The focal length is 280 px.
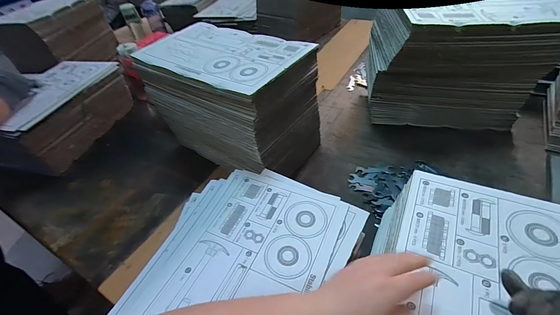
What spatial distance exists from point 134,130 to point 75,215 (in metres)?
0.297

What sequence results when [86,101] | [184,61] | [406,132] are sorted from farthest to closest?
[86,101] → [406,132] → [184,61]

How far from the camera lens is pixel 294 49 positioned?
0.589 m

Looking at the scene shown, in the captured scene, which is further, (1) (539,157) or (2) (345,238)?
(1) (539,157)

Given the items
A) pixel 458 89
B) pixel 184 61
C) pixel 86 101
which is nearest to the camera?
pixel 184 61

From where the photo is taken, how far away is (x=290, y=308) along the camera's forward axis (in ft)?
0.874

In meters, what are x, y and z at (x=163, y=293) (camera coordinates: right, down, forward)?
(-0.174, 0.203, 0.416)

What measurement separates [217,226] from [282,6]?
1.124 meters

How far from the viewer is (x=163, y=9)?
168.4 centimetres

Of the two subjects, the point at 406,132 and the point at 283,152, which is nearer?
the point at 283,152

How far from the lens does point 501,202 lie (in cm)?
40.9

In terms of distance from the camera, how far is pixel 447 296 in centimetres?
32.8

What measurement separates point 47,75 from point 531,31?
1.380 m

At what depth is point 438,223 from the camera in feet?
1.301

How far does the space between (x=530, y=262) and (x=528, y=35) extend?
0.497 metres

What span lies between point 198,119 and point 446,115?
64.8 cm

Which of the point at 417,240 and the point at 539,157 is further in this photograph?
the point at 539,157

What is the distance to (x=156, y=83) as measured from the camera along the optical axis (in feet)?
2.182

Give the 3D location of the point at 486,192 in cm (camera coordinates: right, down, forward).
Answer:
(31.4, 5.3, 42.4)

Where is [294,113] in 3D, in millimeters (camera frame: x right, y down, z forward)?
(32, -98, 621)

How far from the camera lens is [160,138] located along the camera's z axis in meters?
0.871

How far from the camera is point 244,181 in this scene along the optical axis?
0.566 m

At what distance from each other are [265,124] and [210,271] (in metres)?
0.276
